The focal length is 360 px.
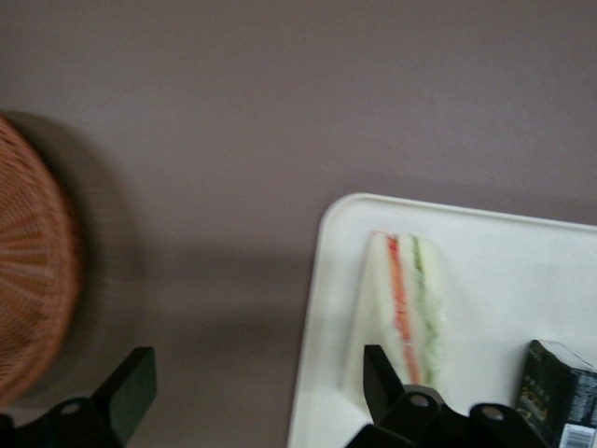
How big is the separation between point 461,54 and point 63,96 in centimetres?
35.2

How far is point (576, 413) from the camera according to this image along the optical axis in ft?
0.81

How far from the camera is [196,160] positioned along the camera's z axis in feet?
1.06

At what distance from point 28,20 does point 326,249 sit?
0.34 m

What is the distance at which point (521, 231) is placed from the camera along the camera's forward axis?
28.8 centimetres

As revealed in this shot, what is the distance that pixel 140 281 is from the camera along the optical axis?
0.34m

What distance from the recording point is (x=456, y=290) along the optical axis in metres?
0.30

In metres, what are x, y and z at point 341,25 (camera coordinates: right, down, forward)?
(0.033, -0.166, 0.295)

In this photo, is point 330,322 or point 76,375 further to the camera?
point 76,375

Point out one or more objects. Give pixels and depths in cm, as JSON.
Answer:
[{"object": "basket", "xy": [33, 271], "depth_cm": 33.6}, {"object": "sandwich", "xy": [406, 308], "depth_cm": 29.9}]

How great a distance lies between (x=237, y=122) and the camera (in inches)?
12.39

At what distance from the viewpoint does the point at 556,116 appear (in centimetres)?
27.8

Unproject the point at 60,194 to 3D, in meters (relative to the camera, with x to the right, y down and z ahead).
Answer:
(-0.197, -0.028, 0.293)

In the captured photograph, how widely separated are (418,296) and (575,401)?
0.400 ft

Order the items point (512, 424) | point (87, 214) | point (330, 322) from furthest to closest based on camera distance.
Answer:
1. point (87, 214)
2. point (330, 322)
3. point (512, 424)

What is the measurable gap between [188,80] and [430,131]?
211mm

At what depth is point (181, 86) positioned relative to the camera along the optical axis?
12.55 inches

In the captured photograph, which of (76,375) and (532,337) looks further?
(76,375)
